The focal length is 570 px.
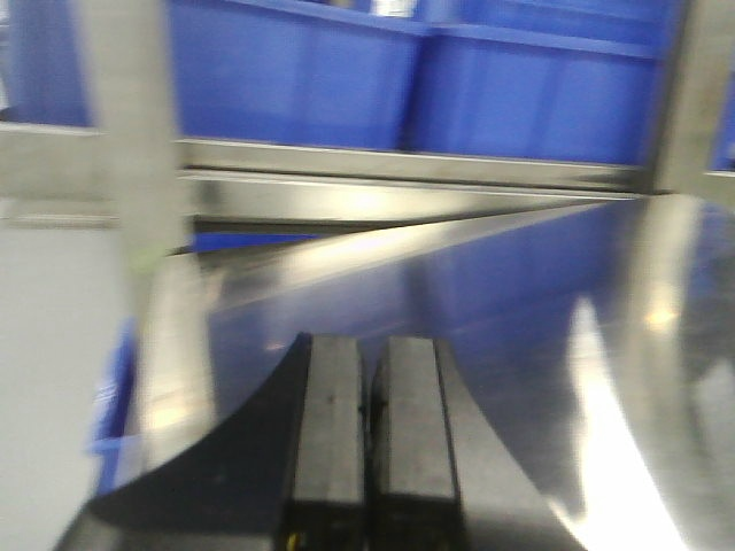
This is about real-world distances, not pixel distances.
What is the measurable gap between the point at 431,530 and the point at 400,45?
66.5 cm

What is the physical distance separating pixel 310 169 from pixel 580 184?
0.36 metres

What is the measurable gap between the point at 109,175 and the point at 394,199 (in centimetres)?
29.4

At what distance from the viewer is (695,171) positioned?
0.73 metres

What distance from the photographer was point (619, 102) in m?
0.73

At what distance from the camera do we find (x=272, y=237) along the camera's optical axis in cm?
62.9

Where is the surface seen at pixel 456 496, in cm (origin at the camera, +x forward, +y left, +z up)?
(7.0, -1.3, -3.0)

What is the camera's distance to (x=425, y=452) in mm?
79

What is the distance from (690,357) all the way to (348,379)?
1.273ft

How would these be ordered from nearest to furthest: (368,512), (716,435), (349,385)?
(368,512)
(349,385)
(716,435)

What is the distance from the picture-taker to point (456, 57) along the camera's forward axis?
0.68 m

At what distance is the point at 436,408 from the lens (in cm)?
8.9

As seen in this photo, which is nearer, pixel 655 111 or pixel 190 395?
pixel 190 395

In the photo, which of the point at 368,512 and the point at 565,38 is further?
the point at 565,38

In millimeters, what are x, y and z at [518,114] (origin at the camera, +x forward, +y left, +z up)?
(705, -203, 169)

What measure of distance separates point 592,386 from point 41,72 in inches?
24.39

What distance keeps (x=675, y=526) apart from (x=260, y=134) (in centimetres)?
53.9

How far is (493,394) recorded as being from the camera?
14.03 inches

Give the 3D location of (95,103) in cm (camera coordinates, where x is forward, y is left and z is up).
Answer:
(47.9, 21.7, 12.3)

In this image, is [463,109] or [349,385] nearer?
[349,385]

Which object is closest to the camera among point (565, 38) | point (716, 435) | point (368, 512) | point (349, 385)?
point (368, 512)

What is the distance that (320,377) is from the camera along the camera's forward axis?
3.88 inches

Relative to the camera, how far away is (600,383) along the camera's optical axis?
371 millimetres
